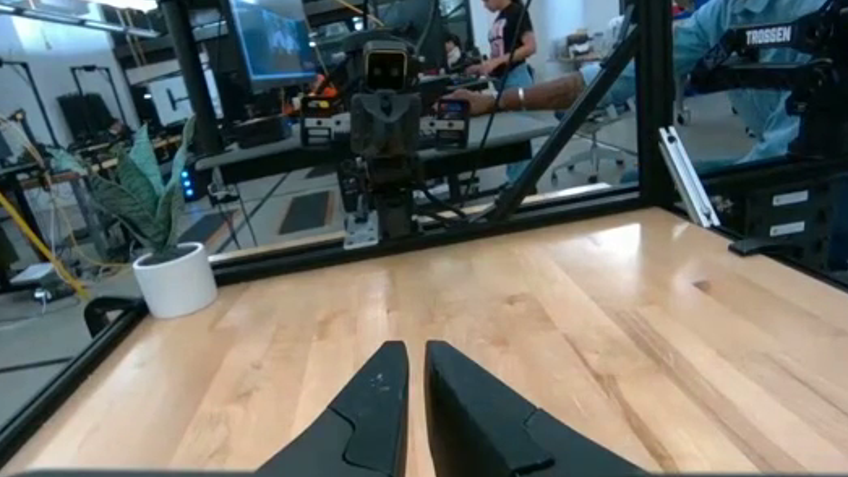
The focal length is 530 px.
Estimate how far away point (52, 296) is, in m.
4.198
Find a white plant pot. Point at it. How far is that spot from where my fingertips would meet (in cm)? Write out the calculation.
Where the fingertips would meet: pixel (416, 373), depth ≈ 11.0 cm
White plant pot: pixel (177, 283), depth ≈ 69.4 cm
Forward = object depth − fingertip depth = 69.4 − 11.0 = 58.4 cm
Right of the fingertips ≈ -26.1 cm
Down from the fingertips ≈ -1.6 cm
Distance = √(forward² + right² + down²) = √(58.4² + (-26.1)² + (-1.6)²) = 64.0 cm
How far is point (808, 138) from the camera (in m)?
0.736
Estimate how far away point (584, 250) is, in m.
0.646
